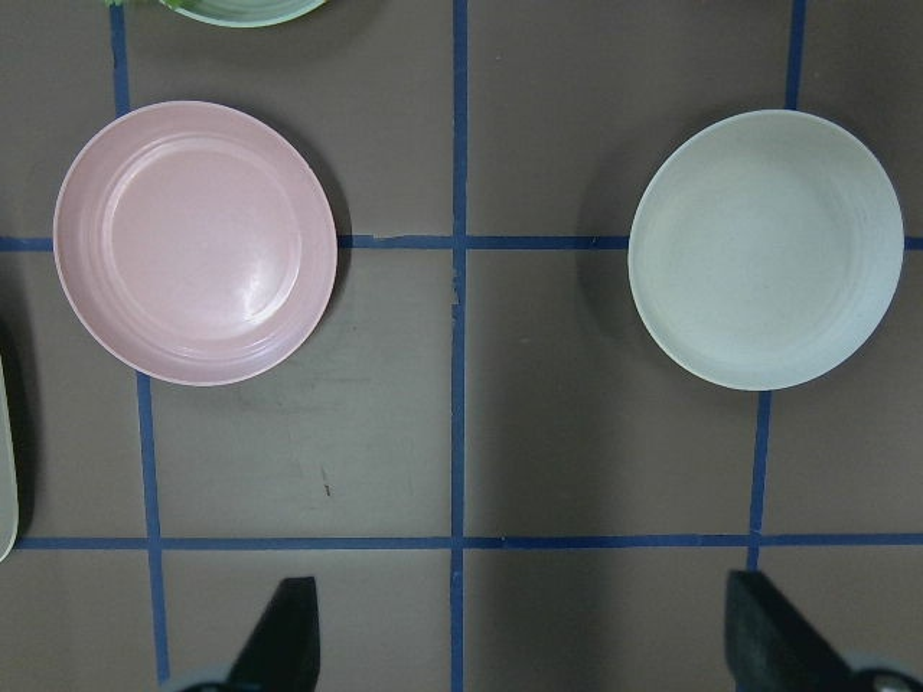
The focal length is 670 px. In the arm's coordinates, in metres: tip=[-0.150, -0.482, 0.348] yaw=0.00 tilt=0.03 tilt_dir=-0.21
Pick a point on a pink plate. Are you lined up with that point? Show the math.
Pink plate: at (196, 237)
Where the gripper would land: (472, 367)
Offset right in the image ~ -0.202 m
Offset up in the image ~ 0.104 m
Image right, in the arm's axes = (cos(yaw), sin(yaw)) = (cos(0.00), sin(0.00)) = (1.000, 0.000)
Image up, in the arm's axes = (-sin(yaw), cos(yaw)) = (0.000, 1.000)
Move = offset right * image right + offset up * image up = -0.202 * (1.000, 0.000) + 0.104 * (0.000, 1.000) = (-0.202, 0.104) m
New position = tip + move = (-0.150, -0.482) + (-0.202, 0.104) = (-0.352, -0.378) m
Length of the move = sqrt((-0.202)**2 + 0.104**2) = 0.227 m
Lined up (within 0.02 m)? 0.227 >= 0.02, so no
